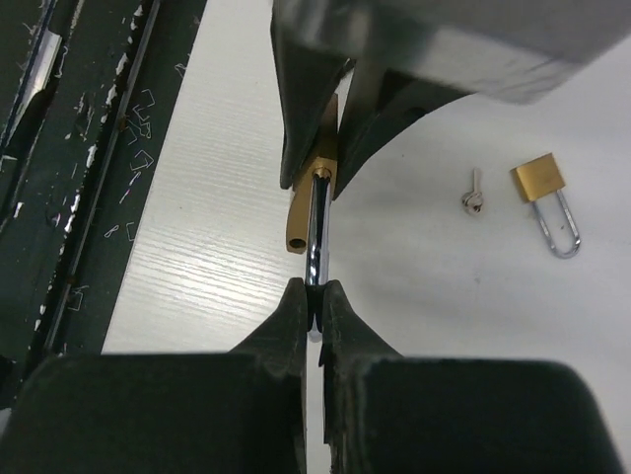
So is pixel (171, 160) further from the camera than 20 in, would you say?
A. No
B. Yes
A
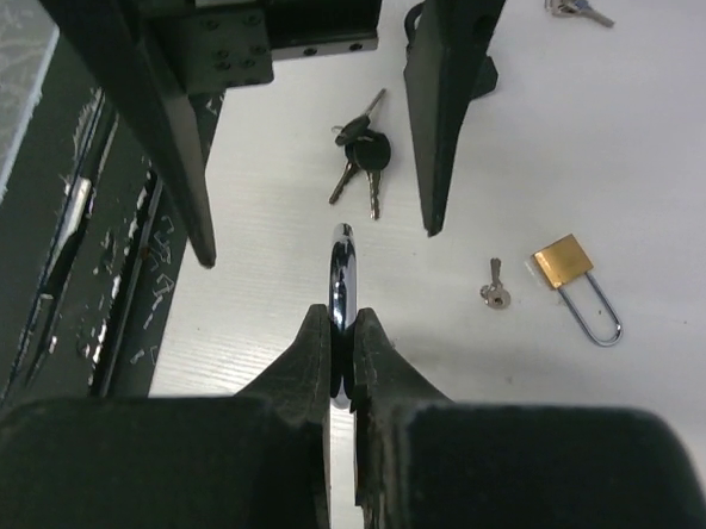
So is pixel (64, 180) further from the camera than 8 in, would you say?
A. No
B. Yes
B
